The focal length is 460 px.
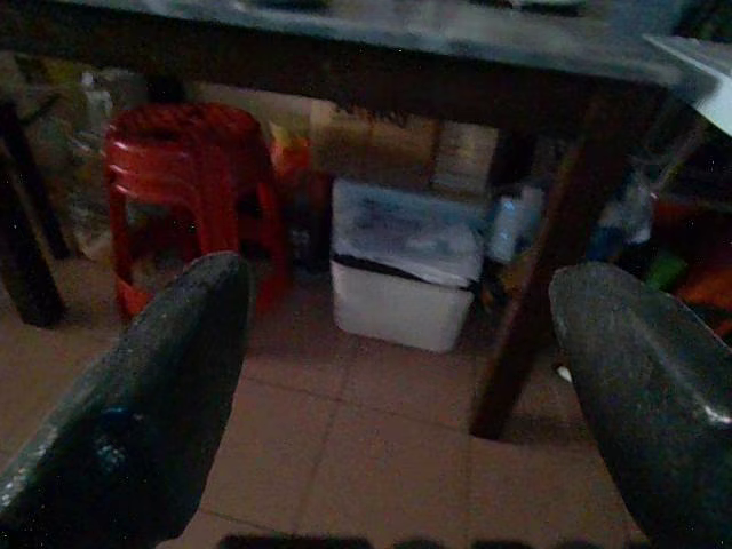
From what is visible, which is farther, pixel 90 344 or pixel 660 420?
pixel 90 344

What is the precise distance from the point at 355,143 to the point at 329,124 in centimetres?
7.0

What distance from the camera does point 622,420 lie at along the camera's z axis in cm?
7.4

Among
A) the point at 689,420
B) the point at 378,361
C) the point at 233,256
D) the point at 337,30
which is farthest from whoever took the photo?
the point at 378,361

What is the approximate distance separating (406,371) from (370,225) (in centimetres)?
32.7

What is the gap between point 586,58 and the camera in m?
0.472

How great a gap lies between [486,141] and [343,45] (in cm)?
56.4

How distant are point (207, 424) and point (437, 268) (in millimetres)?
850

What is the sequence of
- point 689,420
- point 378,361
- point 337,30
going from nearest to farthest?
point 689,420 < point 337,30 < point 378,361

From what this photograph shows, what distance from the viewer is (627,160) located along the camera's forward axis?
52.9 cm

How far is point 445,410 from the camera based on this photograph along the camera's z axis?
3.087ft

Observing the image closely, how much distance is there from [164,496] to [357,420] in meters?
0.883

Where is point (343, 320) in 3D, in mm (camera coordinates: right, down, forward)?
(-54, 124, 1065)

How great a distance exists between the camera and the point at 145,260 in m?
1.175

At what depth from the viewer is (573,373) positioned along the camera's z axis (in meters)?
0.091

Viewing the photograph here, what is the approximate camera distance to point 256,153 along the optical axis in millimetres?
890

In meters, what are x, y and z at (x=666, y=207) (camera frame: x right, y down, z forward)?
(0.595, -0.117, 0.917)

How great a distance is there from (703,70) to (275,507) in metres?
0.849

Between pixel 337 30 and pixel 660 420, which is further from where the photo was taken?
pixel 337 30

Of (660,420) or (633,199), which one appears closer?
(660,420)

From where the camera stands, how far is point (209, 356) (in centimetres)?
7.4

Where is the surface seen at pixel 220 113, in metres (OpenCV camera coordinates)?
(-0.298, -0.309, 0.933)

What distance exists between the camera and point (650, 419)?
68mm
